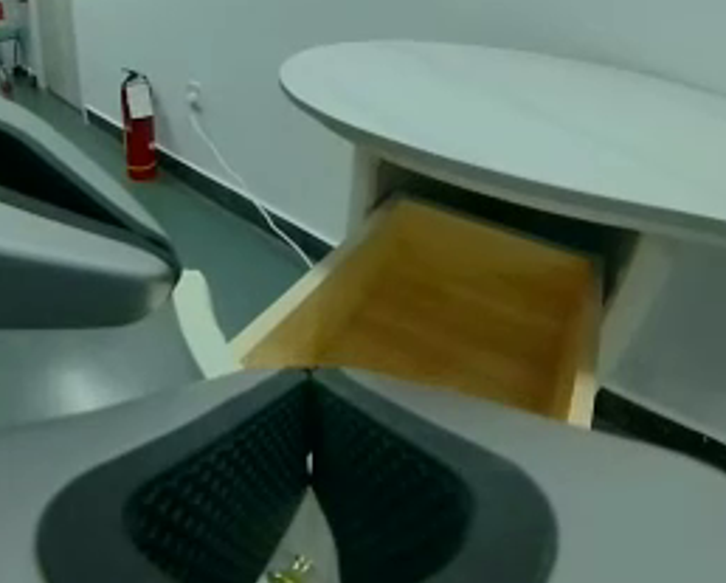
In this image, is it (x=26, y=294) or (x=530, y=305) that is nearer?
(x=26, y=294)

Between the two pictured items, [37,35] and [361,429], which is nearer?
[361,429]

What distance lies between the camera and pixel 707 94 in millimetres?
547

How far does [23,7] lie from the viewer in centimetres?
232.6

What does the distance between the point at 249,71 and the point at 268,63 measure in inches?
3.95

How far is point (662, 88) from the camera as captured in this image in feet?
1.699

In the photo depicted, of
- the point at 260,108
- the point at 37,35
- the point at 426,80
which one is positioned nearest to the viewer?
the point at 426,80

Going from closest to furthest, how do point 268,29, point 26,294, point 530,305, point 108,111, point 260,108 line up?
point 26,294, point 530,305, point 268,29, point 260,108, point 108,111

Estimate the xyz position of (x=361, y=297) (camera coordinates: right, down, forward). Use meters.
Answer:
(-0.001, 0.006, 0.443)

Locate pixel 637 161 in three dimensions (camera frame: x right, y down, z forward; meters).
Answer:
(0.187, -0.076, 0.254)

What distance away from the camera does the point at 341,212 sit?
3.947 ft

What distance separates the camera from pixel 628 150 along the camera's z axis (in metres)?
0.271

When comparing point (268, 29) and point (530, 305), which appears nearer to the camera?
point (530, 305)

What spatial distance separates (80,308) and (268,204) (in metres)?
1.346

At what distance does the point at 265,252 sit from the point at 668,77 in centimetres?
120.7

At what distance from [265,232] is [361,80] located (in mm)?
1180

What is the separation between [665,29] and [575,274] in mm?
519

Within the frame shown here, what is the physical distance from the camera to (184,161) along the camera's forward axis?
1.621m

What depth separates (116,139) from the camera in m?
2.002

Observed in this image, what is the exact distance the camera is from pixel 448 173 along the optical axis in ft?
0.772

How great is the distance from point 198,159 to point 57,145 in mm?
1600

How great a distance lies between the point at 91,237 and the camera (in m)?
0.107

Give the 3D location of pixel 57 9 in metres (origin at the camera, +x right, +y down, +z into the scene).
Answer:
(-1.988, -1.698, 1.906)
